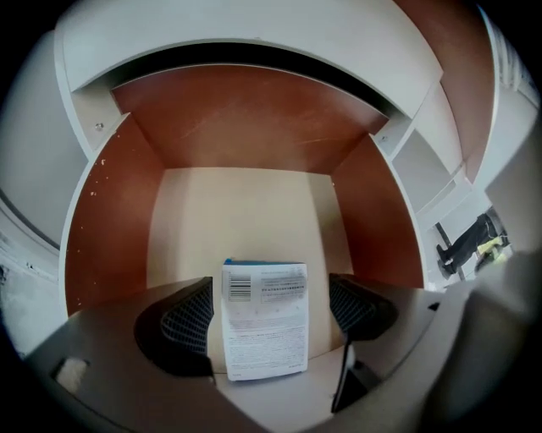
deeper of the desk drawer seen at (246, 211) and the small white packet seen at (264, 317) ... the desk drawer
